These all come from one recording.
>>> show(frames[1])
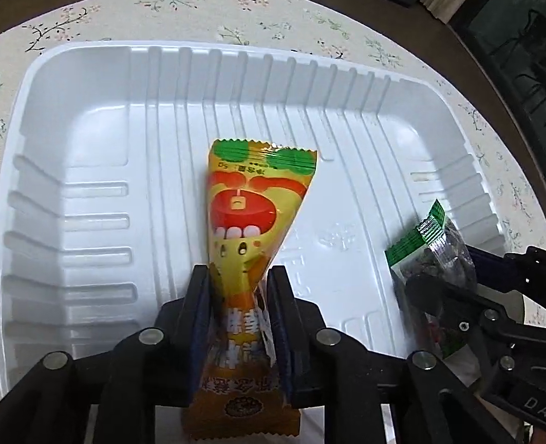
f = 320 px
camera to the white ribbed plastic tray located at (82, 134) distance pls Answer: It's roughly 16.6 cm from the lens.
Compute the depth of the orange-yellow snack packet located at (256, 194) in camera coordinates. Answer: 13.2 cm or so.
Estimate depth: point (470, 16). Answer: Somewhere near 190.7 cm.
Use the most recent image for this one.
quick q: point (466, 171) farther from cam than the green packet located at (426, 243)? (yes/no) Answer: Yes.
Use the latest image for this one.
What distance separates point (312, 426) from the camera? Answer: That's 15.8 cm.
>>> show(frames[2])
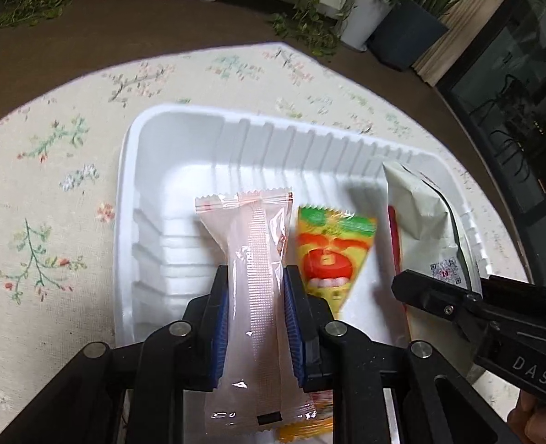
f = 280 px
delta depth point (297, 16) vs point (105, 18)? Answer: Depth difference is 53.9 cm.
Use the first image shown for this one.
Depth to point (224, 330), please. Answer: The depth is 10.9 cm.
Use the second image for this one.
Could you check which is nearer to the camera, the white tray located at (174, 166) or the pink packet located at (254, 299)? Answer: the pink packet
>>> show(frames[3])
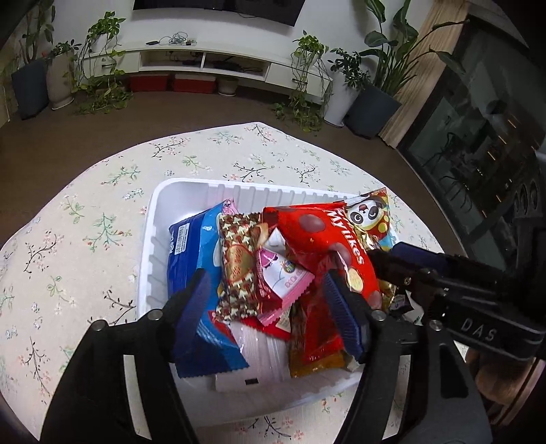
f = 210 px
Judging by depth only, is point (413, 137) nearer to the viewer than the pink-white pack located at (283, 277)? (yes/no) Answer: No.
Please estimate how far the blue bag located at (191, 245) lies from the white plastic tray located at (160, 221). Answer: Straight line: 5.1 cm.
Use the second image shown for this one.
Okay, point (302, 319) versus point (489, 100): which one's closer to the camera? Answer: Point (302, 319) is nearer the lens.
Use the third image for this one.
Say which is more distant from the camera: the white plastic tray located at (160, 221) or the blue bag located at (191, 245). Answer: The white plastic tray is farther.
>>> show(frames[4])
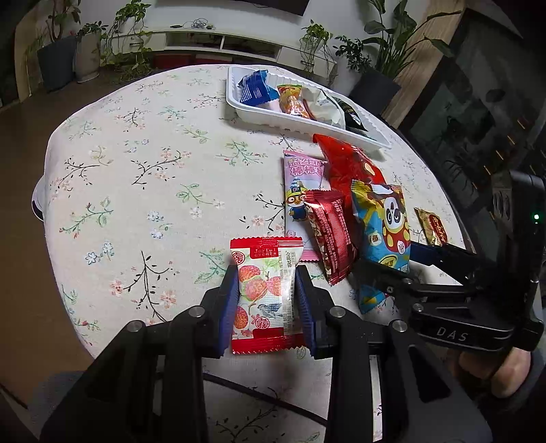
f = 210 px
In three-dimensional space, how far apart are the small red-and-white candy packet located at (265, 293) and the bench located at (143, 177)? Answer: roughly 15.7 cm
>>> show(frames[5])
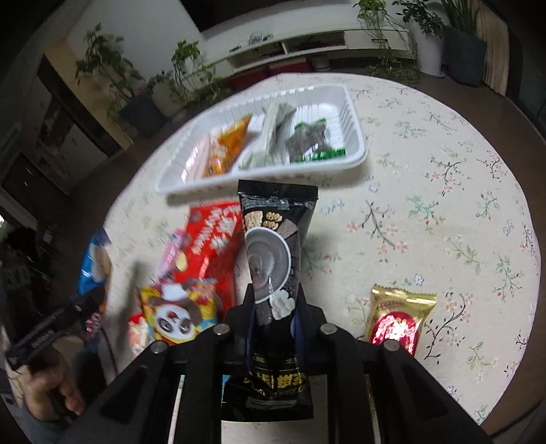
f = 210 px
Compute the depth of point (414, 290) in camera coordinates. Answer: Somewhere near 13.0 cm.
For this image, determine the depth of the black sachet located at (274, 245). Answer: It's 9.5 cm away.
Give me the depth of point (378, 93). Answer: Around 25.9 cm.
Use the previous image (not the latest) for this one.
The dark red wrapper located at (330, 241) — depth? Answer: Its depth is about 16.7 cm.
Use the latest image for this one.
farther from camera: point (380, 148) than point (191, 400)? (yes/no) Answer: Yes.
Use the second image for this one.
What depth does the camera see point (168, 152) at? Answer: That's 18.2 cm.
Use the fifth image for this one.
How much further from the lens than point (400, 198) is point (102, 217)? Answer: 137.0 cm farther.
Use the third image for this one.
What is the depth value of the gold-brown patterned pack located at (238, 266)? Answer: Estimated at 14.8 cm.
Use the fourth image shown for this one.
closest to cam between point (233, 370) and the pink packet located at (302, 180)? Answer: Point (233, 370) is closer to the camera.
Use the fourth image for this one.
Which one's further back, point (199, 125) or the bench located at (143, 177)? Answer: The more distant is point (199, 125).
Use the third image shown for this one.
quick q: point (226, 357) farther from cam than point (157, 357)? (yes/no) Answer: Yes.
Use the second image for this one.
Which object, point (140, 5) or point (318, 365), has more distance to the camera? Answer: Probably point (140, 5).
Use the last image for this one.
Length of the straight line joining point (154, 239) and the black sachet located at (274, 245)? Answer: Straight line: 23.1 cm.
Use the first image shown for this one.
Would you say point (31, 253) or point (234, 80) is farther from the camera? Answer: That would be point (234, 80).
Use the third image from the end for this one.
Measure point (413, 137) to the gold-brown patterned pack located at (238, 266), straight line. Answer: 300.2 cm
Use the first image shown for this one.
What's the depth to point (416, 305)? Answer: I'd say 18.6 cm.
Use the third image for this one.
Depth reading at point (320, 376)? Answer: Looks like 14.9 cm.
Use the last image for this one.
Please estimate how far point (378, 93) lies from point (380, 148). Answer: It's about 15.8 cm.
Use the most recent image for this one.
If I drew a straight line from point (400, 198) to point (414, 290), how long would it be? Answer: ~8.8 cm
